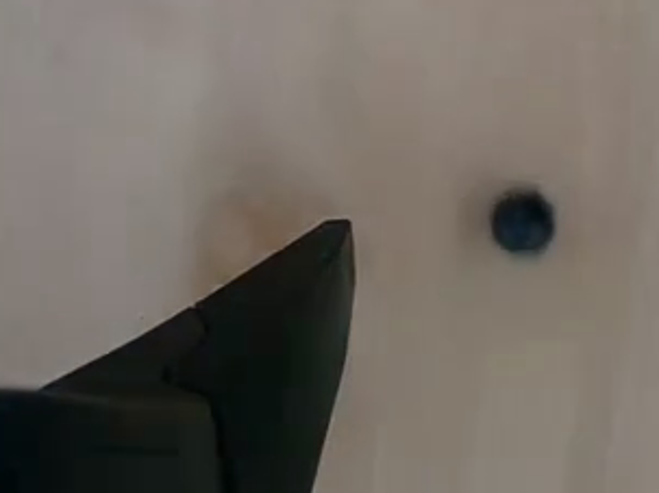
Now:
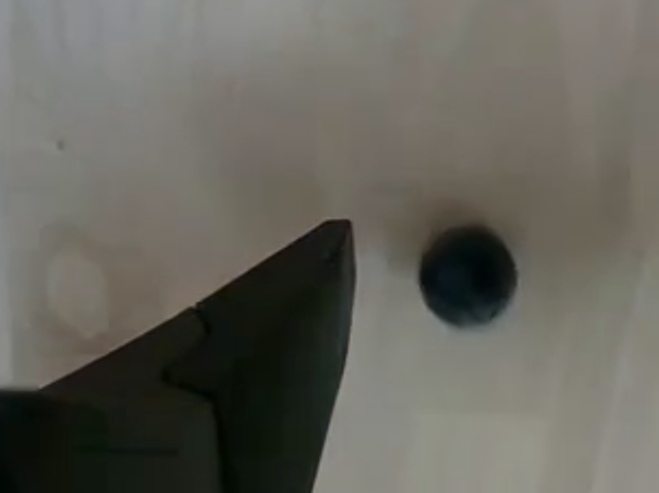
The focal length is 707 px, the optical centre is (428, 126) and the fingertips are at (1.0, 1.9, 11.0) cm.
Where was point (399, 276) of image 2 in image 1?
[472, 217]
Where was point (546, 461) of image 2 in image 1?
[581, 372]
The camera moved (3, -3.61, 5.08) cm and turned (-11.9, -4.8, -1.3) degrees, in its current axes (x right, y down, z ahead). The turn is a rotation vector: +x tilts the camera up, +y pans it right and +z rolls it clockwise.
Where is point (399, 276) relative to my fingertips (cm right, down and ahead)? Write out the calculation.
Same point in image 1: (472, 217)
Lens distortion: small
Without the rotation = (472, 217) rotated by (11.9, 4.8, 1.3) degrees = (531, 71)
Shift in y = 71 - 276 = -205 px
Pixels from centre = 71 - 126 = -55 px
Depth = (focal length * move down - pixels from centre * move ahead) / shift = (707 * (-3.61) - (-55) * 5.08) / (-205) = (-2552.27 - (-279.4)) / (-205) = -2272.87 / (-205) = 11.1 cm
Right of the camera = (x - centre x) * depth / focal length = (399 - 428) * 11.1 / 707 = -0.5 cm
Down from the camera = (y - centre y) * depth / focal length = (276 - 126) * 11.1 / 707 = 2.4 cm
From the fingertips = (right, down, depth) - fingertips = (-0.5, 2.4, 11.1) - (1.0, 1.9, 11.0) = (-1.5, 0.5, 0.1) cm
Is that point where the fingertips would close? yes
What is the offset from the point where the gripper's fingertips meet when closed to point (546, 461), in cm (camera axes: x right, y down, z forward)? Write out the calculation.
Same point in image 1: (581, 372)
Lens distortion: small
Without the rotation = (581, 372) rotated by (11.9, 4.8, 1.3) degrees = (631, 224)
Shift in y = 224 - 461 = -237 px
Pixels from centre = 224 - 126 = 98 px
Depth = (focal length * move down - pixels from centre * move ahead) / shift = (707 * (-3.61) - 98 * 5.08) / (-237) = (-2552.27 - 497.84) / (-237) = -3050.11 / (-237) = 12.9 cm
Right of the camera = (x - centre x) * depth / focal length = (546 - 428) * 12.9 / 707 = 2.2 cm
Down from the camera = (y - centre y) * depth / focal length = (461 - 126) * 12.9 / 707 = 6.1 cm
From the fingertips = (right, down, depth) - fingertips = (2.2, 6.1, 12.9) - (1.0, 1.9, 11.0) = (1.2, 4.2, 1.9) cm
Is that point where the fingertips would close? no
